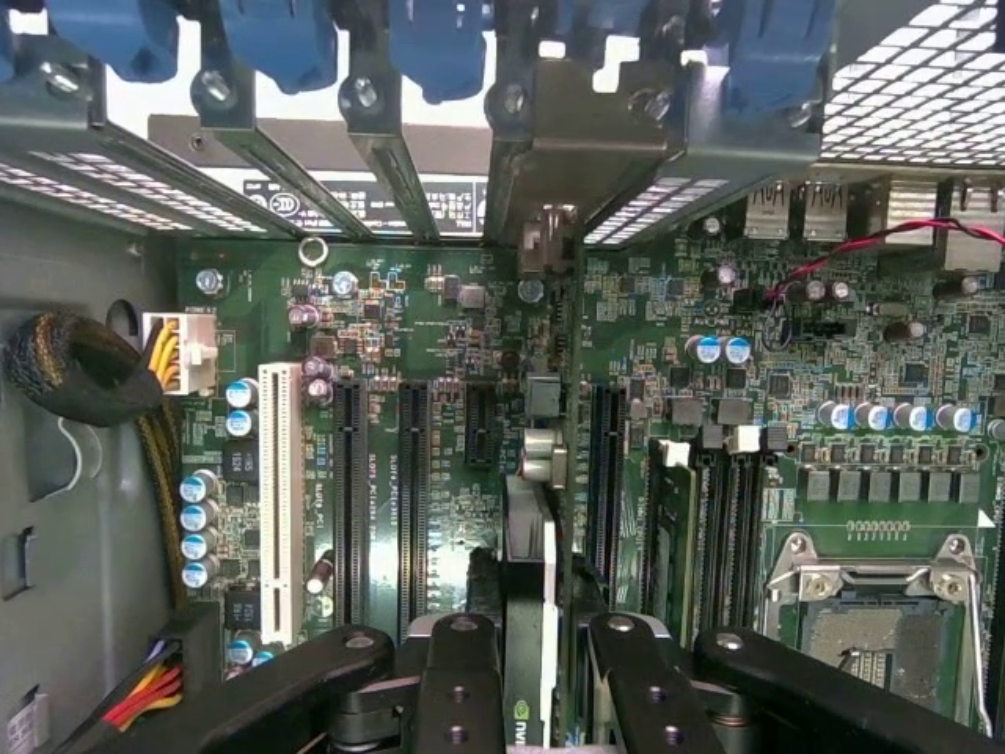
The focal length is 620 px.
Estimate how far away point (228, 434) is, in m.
0.19
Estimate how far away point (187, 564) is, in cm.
19.1
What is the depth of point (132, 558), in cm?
18.1
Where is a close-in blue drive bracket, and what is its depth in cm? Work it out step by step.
Location: (280, 38)
Endpoints: (230, 47), (336, 47)
Span in pixels = 336 - 230 = 106 px
True span ≈ 1.3 cm
Distance = focal length * true span / span in pixels = 620 * 1.3 / 106 = 7.6 cm
